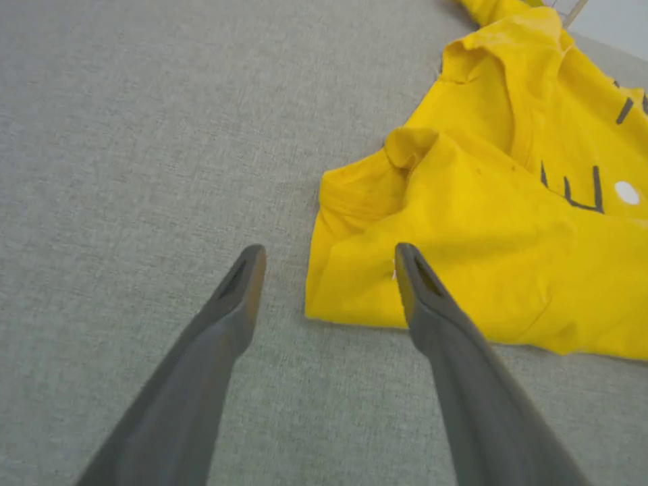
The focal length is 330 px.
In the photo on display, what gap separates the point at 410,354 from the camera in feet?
0.49

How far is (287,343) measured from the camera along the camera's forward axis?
0.14m

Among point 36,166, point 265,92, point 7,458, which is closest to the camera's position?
point 7,458

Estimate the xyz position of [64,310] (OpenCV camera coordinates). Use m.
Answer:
(-0.107, 0.028, 0.131)

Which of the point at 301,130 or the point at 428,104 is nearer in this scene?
the point at 301,130

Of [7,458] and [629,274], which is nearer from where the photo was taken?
[7,458]

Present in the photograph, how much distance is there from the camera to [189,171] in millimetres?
165

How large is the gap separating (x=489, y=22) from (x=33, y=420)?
1.240ft

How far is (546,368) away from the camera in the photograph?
0.16 meters

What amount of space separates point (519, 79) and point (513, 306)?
0.484ft

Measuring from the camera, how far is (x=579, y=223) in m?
0.17

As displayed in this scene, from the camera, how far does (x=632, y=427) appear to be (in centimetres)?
15.5

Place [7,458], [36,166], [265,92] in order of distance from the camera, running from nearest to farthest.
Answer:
[7,458]
[36,166]
[265,92]

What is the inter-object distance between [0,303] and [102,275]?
0.131ft

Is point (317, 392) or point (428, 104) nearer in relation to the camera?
point (317, 392)

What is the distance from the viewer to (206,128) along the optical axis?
177mm

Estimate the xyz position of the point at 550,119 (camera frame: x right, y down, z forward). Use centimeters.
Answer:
(15.5, -8.5, 22.1)

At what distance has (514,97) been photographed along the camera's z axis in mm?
196

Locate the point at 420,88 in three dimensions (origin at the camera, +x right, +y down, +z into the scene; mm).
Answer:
(66, -105, 220)

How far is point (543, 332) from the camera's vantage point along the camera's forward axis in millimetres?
147

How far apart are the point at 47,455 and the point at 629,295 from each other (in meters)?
0.26

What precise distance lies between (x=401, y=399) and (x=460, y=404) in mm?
88

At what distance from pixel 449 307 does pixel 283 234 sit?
3.79 inches
